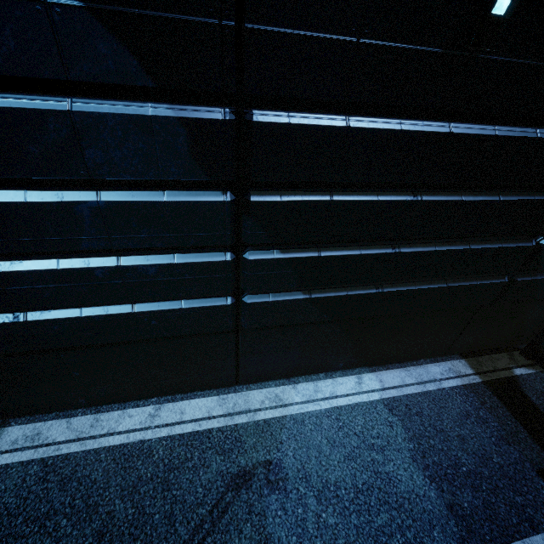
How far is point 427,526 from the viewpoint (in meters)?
4.88

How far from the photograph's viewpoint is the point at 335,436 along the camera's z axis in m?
5.97

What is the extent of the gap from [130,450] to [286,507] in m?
3.23

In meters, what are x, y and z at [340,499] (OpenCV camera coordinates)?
(1.28, 4.26, 5.09)

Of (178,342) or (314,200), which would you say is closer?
(314,200)

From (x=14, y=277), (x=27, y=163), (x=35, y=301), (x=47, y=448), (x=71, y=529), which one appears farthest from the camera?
(x=47, y=448)

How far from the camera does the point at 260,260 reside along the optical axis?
4.27 meters

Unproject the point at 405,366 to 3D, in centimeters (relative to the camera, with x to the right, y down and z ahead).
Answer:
(373, 264, 757)

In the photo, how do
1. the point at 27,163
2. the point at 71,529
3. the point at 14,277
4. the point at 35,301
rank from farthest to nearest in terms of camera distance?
1. the point at 71,529
2. the point at 35,301
3. the point at 14,277
4. the point at 27,163

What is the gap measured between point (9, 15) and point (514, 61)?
551 centimetres

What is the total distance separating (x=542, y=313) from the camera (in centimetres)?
758

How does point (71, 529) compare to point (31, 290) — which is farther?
point (71, 529)

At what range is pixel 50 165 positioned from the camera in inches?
116

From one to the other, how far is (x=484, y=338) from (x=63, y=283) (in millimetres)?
10031

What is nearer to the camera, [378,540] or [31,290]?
[31,290]

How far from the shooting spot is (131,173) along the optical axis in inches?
124

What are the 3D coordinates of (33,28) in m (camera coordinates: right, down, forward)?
(-2.16, -2.21, 2.46)

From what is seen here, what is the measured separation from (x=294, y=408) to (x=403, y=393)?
9.37ft

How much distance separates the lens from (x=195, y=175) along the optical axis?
10.9 ft

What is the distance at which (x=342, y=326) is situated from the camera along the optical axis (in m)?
6.10

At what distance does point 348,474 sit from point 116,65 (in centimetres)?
736

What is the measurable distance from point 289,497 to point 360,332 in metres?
3.54

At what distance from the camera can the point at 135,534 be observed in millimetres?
4508
